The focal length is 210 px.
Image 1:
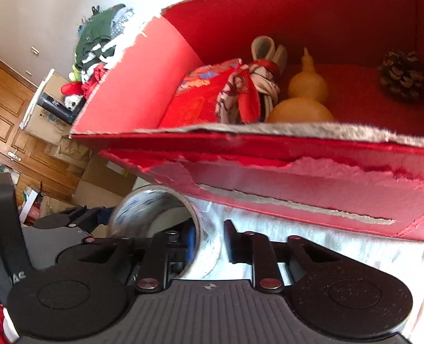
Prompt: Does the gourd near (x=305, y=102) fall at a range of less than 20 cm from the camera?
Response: yes

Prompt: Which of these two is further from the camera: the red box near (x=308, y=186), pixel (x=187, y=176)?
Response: pixel (x=187, y=176)

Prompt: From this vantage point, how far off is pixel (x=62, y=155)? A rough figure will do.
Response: 93 cm

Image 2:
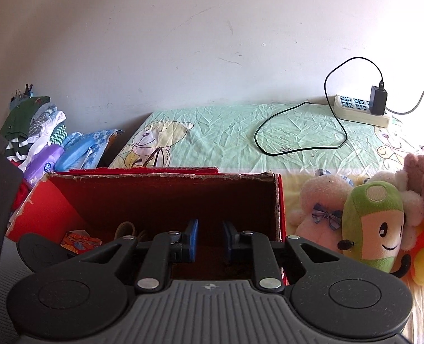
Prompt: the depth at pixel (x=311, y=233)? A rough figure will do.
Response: 21 cm

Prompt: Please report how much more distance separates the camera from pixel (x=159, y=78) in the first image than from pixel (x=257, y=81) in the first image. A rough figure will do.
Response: 5 cm

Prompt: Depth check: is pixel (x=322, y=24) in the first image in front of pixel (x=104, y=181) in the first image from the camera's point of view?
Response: yes

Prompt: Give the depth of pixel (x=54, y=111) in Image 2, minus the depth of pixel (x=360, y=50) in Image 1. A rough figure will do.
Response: 40 cm

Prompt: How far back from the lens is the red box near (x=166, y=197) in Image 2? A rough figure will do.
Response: 20 cm

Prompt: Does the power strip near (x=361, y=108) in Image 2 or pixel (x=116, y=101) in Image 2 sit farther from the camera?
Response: pixel (x=116, y=101) in Image 2

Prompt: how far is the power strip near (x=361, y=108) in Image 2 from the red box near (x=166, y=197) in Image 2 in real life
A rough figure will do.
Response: 52 cm

